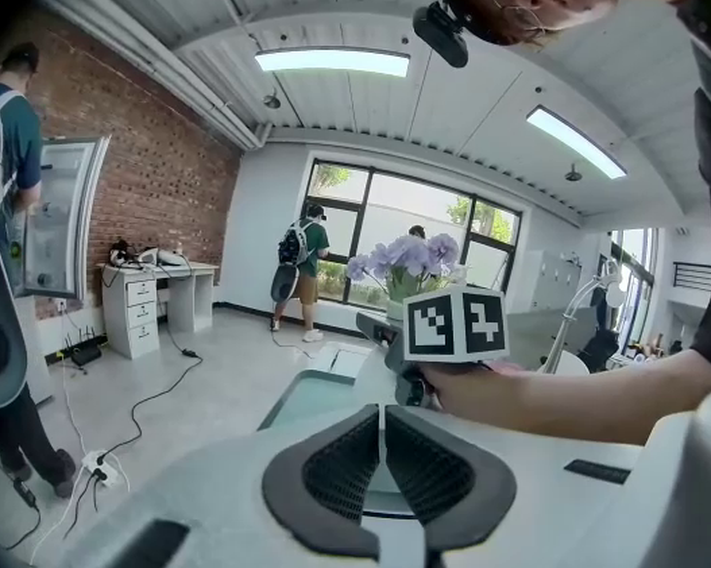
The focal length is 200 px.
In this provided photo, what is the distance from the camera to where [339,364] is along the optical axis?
1.616ft

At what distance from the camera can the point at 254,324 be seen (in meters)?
2.660

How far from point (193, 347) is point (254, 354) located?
0.627 m

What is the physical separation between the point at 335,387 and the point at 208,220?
3139 mm

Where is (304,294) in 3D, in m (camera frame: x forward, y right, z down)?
(2.505, -0.634, 0.128)

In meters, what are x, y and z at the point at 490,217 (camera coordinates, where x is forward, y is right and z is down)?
(2.874, 2.175, -1.142)

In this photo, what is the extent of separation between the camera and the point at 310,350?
89.12 inches

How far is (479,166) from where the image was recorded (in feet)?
8.091

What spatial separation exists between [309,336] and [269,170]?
252.2 centimetres

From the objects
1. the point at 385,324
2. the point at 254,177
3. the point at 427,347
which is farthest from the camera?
the point at 254,177

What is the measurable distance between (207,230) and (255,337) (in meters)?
1.670

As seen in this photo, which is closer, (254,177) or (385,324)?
(385,324)

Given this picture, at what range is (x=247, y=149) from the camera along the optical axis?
2758 mm

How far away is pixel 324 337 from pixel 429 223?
231.4cm

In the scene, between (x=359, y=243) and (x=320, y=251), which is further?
(x=359, y=243)

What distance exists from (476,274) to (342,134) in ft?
9.773

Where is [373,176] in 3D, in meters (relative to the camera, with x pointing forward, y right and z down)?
(3.011, 0.243, -1.685)

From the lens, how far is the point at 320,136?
104.28 inches

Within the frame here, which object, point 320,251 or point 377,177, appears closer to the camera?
point 320,251

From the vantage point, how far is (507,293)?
2.824m

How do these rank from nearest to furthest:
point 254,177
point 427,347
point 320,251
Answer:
point 427,347 → point 320,251 → point 254,177

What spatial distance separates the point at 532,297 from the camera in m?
2.193

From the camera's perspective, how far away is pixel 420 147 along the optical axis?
2.542 meters
